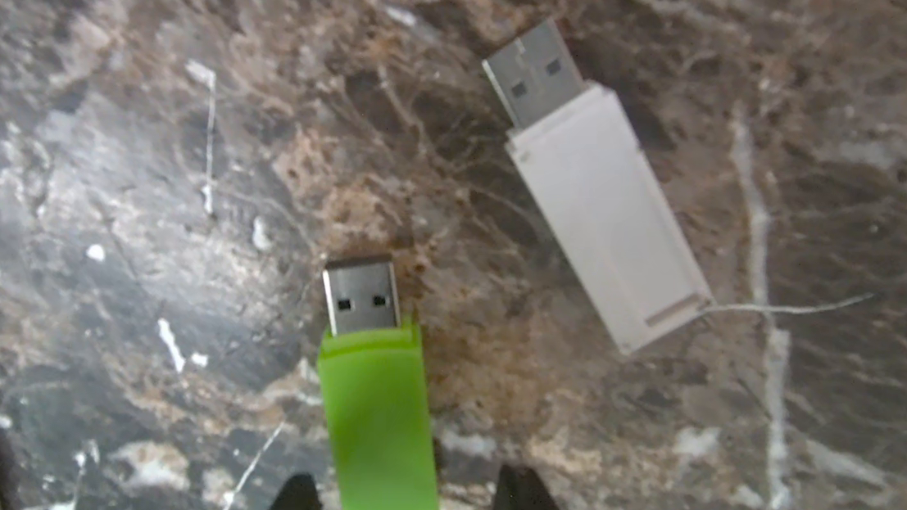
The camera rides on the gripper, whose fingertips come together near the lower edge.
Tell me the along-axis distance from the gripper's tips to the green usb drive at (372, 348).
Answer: 0.4 inches
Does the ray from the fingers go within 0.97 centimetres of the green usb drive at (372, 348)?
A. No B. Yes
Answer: A
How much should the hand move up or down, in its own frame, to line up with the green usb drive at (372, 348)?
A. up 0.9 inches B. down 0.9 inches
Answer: A
